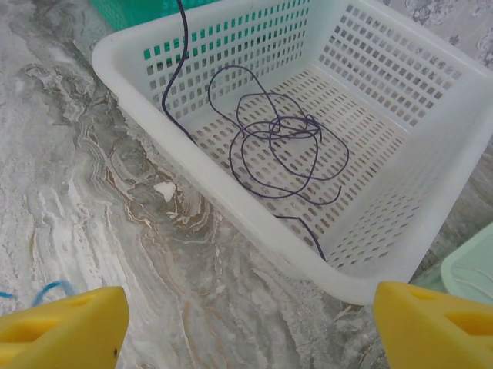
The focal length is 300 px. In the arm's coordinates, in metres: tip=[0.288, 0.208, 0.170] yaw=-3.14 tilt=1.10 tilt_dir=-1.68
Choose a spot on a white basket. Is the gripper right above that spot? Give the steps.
White basket: pixel (399, 94)
Going straight down, the gripper lands at: (204, 360)
Error right in the image ≈ 0.225 m
Error up in the image ≈ 0.299 m
Image right, in the arm's axes = (cos(yaw), sin(yaw)) = (cos(-3.14), sin(-3.14)) = (-1.000, -0.002)
Image up, in the arm's axes = (-sin(yaw), cos(yaw)) = (0.002, -1.000)
Move = error right * image right + error up * image up = 0.225 * (-1.000, -0.002) + 0.299 * (0.002, -1.000) = (-0.224, -0.299) m
Target = tip + move = (0.288, 0.208) + (-0.224, -0.299) = (0.064, -0.091) m
Length of the move = sqrt((-0.224)^2 + (-0.299)^2) = 0.374 m
Lined up (within 0.02 m)? 0.374 >= 0.02, so no
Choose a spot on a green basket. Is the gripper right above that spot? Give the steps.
Green basket: pixel (122, 14)
Going straight down, the gripper lands at: (204, 360)
Error right in the image ≈ -0.115 m
Error up in the image ≈ 0.296 m
Image right, in the arm's axes = (cos(yaw), sin(yaw)) = (cos(-3.14), sin(-3.14)) = (-1.000, -0.002)
Image up, in the arm's axes = (-sin(yaw), cos(yaw)) = (0.002, -1.000)
Move = error right * image right + error up * image up = -0.115 * (-1.000, -0.002) + 0.296 * (0.002, -1.000) = (0.116, -0.296) m
Target = tip + move = (0.288, 0.208) + (0.116, -0.296) = (0.404, -0.088) m
Length of the move = sqrt(0.116^2 + (-0.296)^2) = 0.318 m
Lined up (within 0.02 m)? 0.318 >= 0.02, so no
